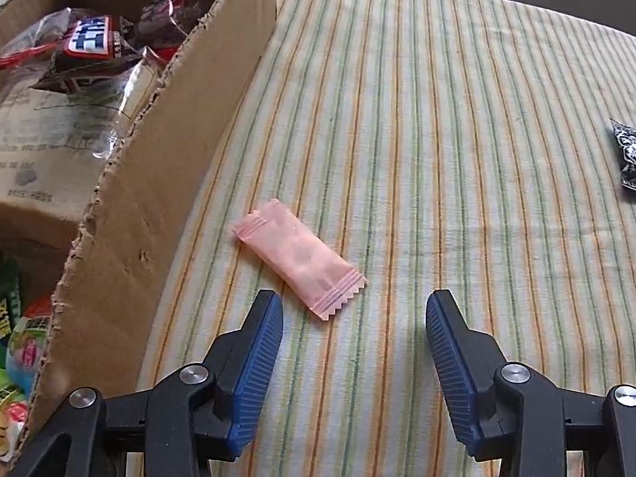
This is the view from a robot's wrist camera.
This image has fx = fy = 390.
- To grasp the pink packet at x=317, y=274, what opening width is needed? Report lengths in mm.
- about 19 millimeters
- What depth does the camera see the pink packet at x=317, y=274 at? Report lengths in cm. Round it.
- about 13 centimeters
